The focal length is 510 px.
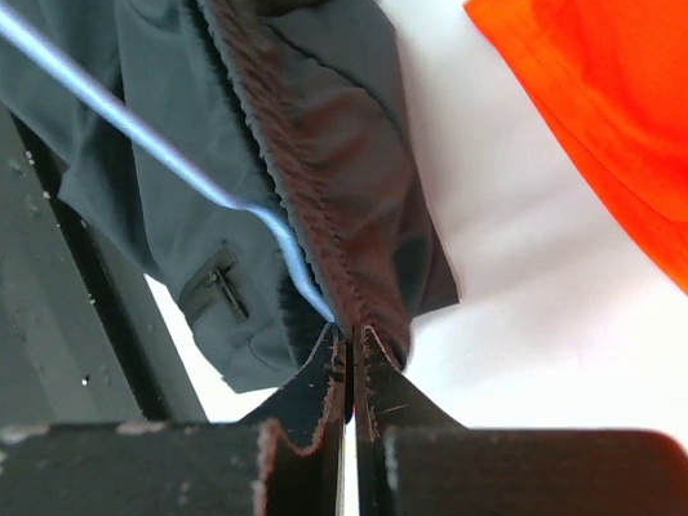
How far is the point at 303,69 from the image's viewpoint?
25.6cm

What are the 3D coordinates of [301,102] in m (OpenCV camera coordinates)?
(-0.020, -0.073, 0.240)

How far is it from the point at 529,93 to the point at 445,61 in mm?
51

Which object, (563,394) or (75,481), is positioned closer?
(75,481)

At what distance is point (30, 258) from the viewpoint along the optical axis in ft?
1.15

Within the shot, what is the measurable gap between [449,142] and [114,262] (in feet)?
0.78

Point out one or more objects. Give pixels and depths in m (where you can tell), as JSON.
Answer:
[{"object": "blue wire", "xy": [106, 99]}, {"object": "shorts", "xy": [313, 119], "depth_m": 0.236}, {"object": "orange fabric", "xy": [634, 80], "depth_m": 0.230}]

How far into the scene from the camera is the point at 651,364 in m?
0.28

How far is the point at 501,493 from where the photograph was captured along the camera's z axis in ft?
0.10

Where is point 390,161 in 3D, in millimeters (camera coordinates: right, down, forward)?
(23, -48, 255)

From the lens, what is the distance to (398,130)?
266mm

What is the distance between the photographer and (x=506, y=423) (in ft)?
0.97

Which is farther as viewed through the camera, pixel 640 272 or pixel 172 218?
pixel 640 272

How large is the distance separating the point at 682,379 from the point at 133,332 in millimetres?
346

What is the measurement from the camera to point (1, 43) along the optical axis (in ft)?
0.97

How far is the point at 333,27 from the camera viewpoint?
0.27m

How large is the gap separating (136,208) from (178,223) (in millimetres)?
54

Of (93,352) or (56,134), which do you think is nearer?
(56,134)
